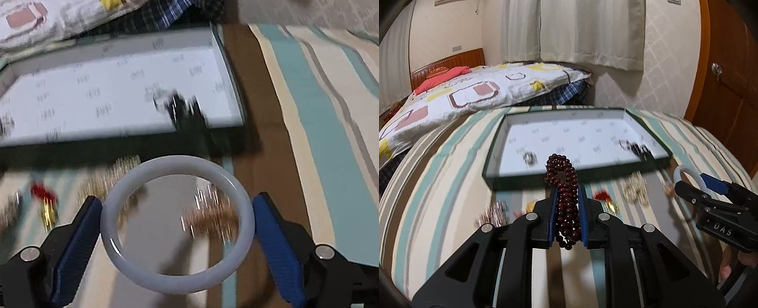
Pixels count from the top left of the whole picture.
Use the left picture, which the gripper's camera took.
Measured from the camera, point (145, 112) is 0.263 metres away.
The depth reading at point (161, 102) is 0.271 metres.
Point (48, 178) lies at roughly 0.212 metres from the camera.
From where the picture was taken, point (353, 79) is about 0.276 metres away.
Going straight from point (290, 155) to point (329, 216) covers 0.062 metres.
